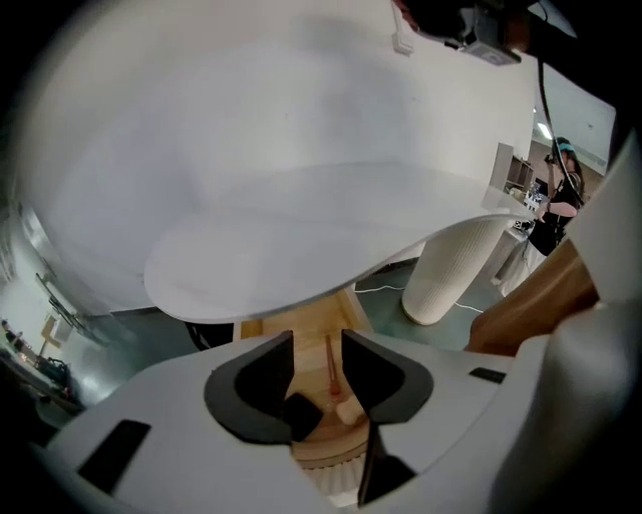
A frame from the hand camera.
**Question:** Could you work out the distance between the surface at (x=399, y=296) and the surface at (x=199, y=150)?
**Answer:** Roughly 1.252 meters

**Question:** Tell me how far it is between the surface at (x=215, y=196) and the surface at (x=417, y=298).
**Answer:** Roughly 1.049 meters

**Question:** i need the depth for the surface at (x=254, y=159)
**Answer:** Roughly 0.528 meters

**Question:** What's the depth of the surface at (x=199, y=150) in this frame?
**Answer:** Roughly 0.443 meters

